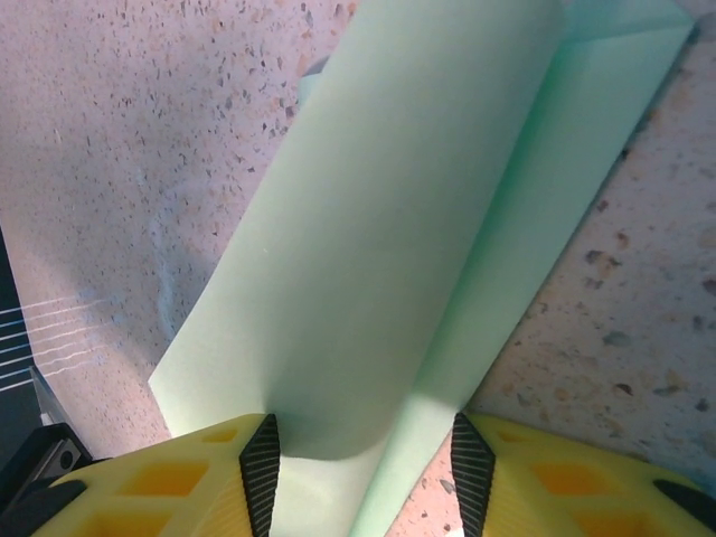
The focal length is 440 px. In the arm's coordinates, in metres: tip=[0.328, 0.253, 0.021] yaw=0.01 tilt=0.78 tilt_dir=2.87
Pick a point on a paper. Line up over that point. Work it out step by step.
Paper: at (380, 256)
Going straight down, the gripper lands at: (389, 420)
Offset right in the picture ≈ 0.001 m
Offset up in the picture ≈ 0.038 m
Picture right, in the arm's axes = (cos(yaw), sin(yaw)) = (cos(0.01), sin(0.01)) = (1.000, 0.010)
Picture up, in the arm's axes = (-sin(yaw), cos(yaw)) = (-0.010, 1.000)
Move = offset right * picture right + offset up * picture up = 0.001 * (1.000, 0.010) + 0.038 * (-0.010, 1.000) = (0.001, 0.038) m
Goal = tip + move = (0.328, 0.253) + (0.001, 0.038) = (0.329, 0.291) m
Distance to move = sqrt(0.001^2 + 0.038^2) = 0.038 m
Lined up before the move (within 0.02 m)? 0.038 >= 0.02, so no
